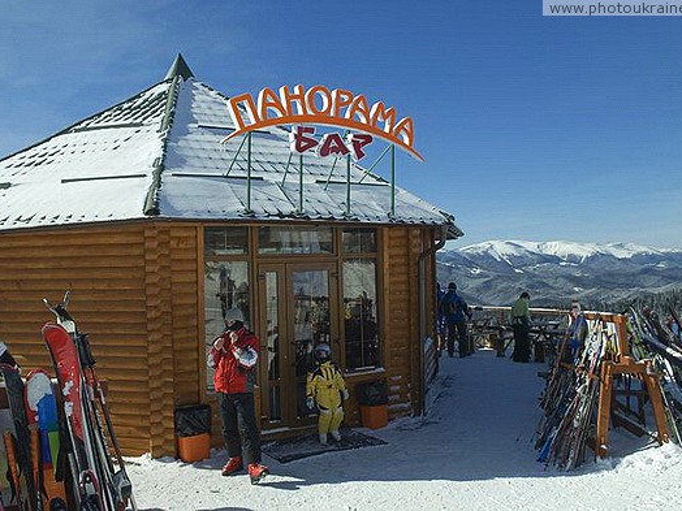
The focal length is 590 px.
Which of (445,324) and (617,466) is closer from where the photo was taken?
(617,466)

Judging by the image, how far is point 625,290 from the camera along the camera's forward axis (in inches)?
2852

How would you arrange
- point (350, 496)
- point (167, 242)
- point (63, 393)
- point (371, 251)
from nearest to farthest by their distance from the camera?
point (63, 393) < point (350, 496) < point (167, 242) < point (371, 251)

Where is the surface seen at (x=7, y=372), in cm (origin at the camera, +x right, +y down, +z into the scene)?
(-254, 89, 451)

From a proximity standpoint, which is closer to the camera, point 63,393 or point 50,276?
point 63,393

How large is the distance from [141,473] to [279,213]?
3.22 m

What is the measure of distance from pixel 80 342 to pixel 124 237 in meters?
1.97

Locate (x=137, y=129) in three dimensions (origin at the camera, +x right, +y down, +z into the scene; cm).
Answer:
(-313, -194, 910)

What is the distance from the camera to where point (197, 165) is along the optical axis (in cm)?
778

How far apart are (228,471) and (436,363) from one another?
21.0 feet

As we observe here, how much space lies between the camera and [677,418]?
20.9 feet

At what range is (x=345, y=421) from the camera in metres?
7.78

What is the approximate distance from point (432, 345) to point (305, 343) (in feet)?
13.7

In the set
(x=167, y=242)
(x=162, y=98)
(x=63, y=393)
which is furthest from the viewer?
(x=162, y=98)

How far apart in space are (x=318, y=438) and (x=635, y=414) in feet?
12.7

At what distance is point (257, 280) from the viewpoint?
7.18m

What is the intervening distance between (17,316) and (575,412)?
6601 mm

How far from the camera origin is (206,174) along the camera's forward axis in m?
7.52

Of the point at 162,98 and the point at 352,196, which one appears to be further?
the point at 162,98

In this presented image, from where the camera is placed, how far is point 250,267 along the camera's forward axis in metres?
7.17

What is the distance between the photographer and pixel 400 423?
803 centimetres

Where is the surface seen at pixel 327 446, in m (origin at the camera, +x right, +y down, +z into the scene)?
(-0.16, 2.26, 6.99)

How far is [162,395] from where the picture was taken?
260 inches
